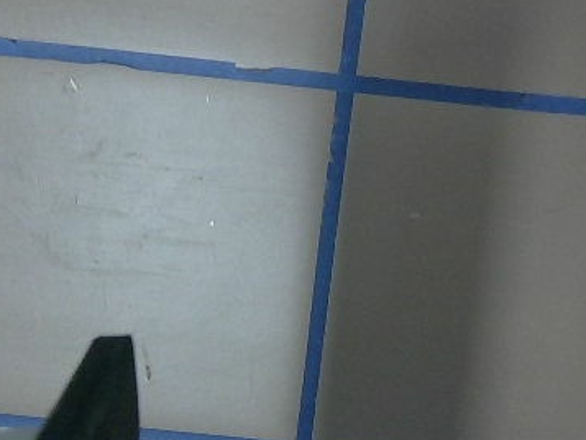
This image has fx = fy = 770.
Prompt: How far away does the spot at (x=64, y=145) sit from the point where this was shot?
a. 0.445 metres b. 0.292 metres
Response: a. 0.445 metres

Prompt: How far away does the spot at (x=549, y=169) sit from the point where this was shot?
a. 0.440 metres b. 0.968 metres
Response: a. 0.440 metres

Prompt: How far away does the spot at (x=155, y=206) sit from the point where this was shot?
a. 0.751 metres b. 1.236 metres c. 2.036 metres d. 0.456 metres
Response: d. 0.456 metres

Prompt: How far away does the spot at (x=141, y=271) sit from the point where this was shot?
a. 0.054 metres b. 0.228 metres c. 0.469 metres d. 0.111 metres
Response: c. 0.469 metres

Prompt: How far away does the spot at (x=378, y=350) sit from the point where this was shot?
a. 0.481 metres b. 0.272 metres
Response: a. 0.481 metres

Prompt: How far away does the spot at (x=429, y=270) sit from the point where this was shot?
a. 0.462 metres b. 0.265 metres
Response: a. 0.462 metres

